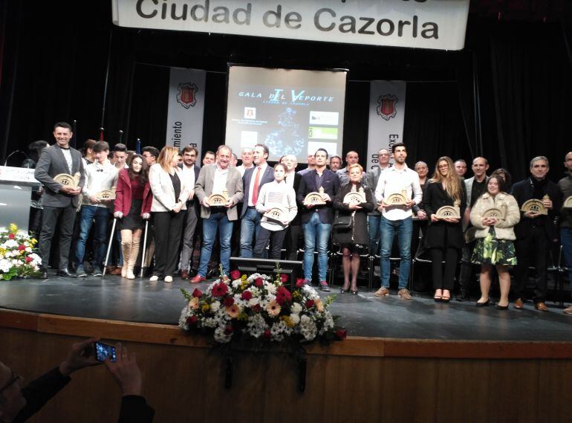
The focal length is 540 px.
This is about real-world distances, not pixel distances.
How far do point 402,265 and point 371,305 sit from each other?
989mm

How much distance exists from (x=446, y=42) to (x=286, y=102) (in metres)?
3.11

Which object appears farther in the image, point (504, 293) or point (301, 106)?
point (301, 106)

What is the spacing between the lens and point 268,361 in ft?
11.3

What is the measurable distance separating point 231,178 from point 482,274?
10.2 ft

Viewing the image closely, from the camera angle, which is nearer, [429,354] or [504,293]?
[429,354]

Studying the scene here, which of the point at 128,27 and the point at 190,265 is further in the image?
the point at 128,27

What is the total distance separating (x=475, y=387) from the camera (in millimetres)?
3521

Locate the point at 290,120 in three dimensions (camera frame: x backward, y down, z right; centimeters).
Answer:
(-973, -163, 7)

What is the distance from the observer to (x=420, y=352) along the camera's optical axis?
3.48 meters

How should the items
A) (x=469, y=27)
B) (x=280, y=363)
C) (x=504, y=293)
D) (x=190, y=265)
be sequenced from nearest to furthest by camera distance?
1. (x=280, y=363)
2. (x=504, y=293)
3. (x=190, y=265)
4. (x=469, y=27)

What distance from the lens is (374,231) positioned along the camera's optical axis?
6547mm

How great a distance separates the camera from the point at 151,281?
6.26 m

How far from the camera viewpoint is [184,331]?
137 inches

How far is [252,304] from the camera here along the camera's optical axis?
343cm

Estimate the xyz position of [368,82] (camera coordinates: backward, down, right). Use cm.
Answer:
(-1081, -259, 164)

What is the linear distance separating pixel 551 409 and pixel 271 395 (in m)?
1.85

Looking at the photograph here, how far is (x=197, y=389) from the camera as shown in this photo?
136 inches

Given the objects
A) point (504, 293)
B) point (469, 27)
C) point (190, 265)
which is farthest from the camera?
point (469, 27)

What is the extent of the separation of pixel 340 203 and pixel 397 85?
17.4 ft

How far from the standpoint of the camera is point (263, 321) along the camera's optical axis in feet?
11.1

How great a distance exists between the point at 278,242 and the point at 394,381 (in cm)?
320

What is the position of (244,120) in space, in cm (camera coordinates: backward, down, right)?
(-970, -164, -74)
